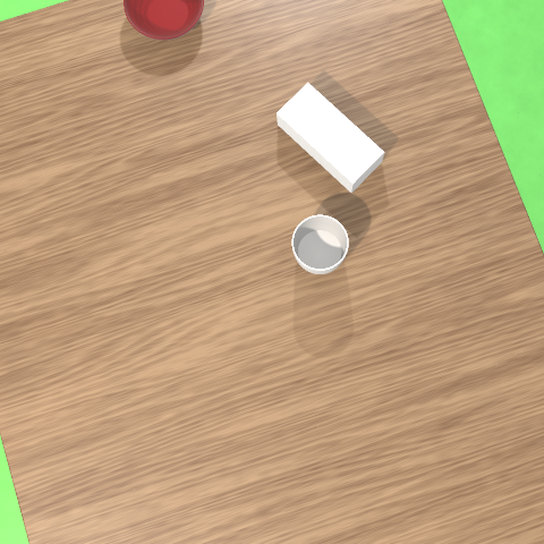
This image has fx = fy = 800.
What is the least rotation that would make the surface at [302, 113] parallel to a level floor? 0 degrees
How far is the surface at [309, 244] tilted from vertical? 90 degrees
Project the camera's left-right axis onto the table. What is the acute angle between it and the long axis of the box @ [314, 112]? 45 degrees
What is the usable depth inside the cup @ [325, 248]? 57 mm
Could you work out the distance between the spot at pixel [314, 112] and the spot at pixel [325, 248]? 184 mm
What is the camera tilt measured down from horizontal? 79 degrees
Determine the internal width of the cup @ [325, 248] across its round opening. 69 mm
